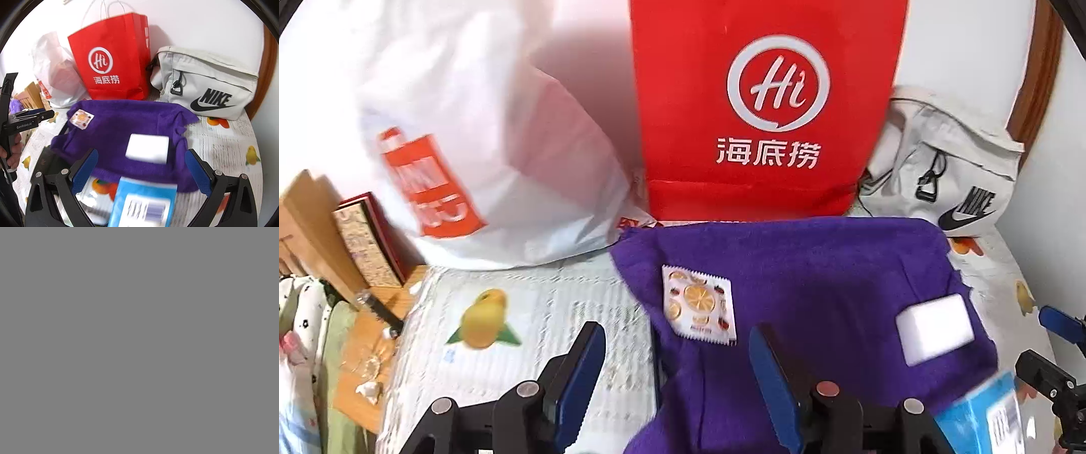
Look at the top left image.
Question: Tell me how far into the scene the white plastic bag at [56, 70] sits, measured from the camera.
Answer: Approximately 26 cm.

Question: How far does the camera sit from the blue packet at [143, 204]?
Answer: 11 cm from the camera.

Question: Tell me the distance from the camera to the beige Nike pouch at [206, 84].
Answer: About 22 cm.

Question: The white sponge block at [147, 151] or the purple towel at [122, 122], which one's closer?
Answer: the white sponge block

Question: Ranking the small fruit-print sachet at [81, 119] and the red paper bag at [111, 62] by distance from the camera, which comes out farther?
Answer: I'd go with the small fruit-print sachet.

